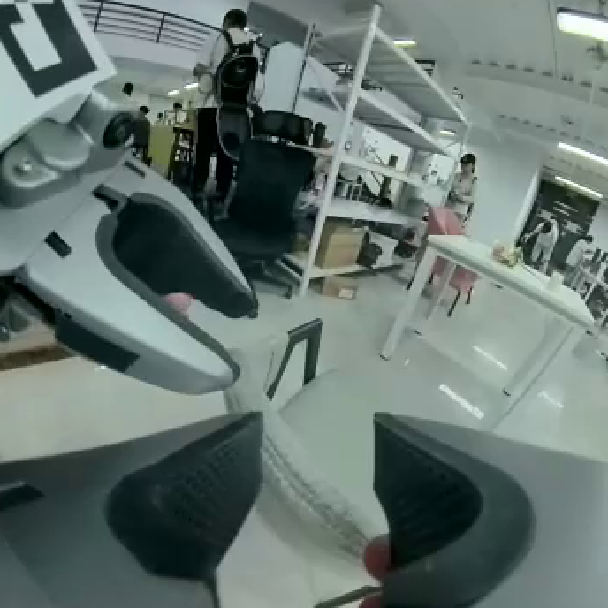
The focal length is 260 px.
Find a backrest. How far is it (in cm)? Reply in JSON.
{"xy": [271, 170], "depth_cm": 166.1}
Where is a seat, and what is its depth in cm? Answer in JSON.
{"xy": [260, 227], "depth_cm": 174.5}
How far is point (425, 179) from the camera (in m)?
2.769
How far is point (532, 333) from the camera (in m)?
2.441
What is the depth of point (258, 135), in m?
1.682
